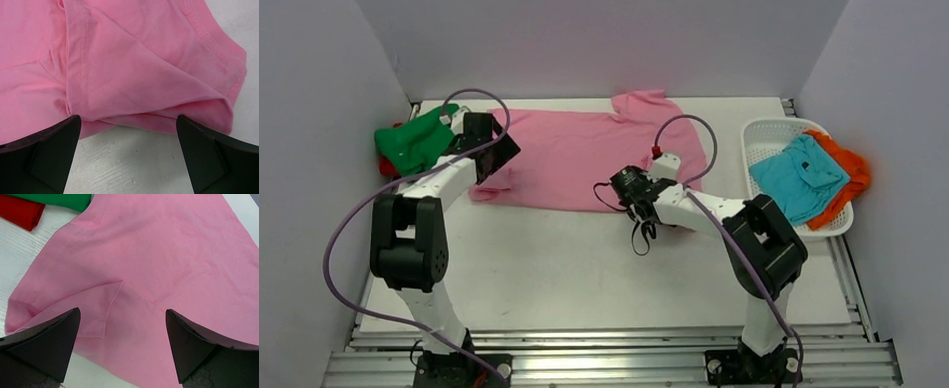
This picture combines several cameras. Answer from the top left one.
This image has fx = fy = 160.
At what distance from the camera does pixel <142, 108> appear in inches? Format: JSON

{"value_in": 6.3}

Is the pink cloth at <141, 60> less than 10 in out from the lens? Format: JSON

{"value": true}

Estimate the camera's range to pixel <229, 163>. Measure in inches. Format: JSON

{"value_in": 2.7}

